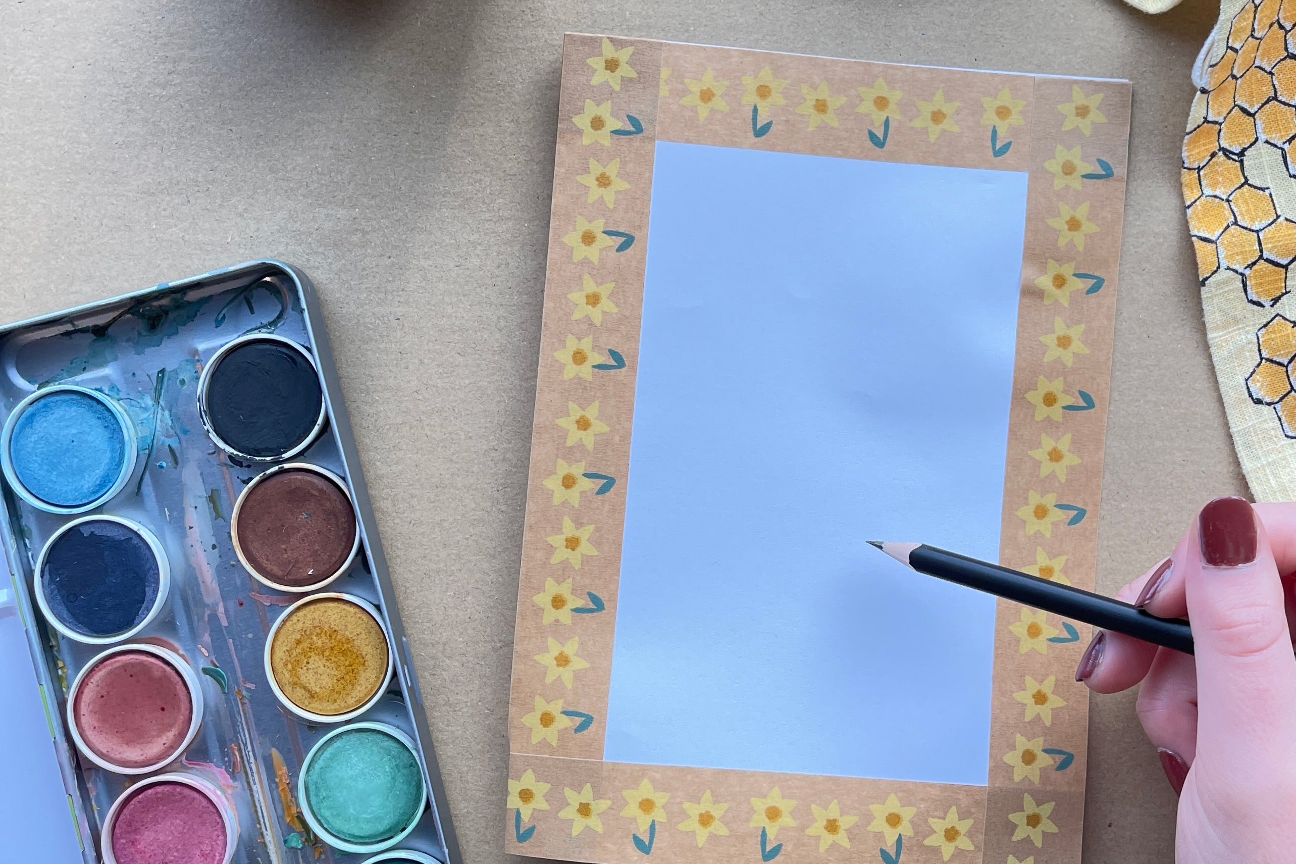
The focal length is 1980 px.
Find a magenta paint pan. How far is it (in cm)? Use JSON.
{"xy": [135, 708], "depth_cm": 41.8}
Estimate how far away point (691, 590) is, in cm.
43.0
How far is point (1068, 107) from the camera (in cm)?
43.2
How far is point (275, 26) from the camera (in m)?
0.433
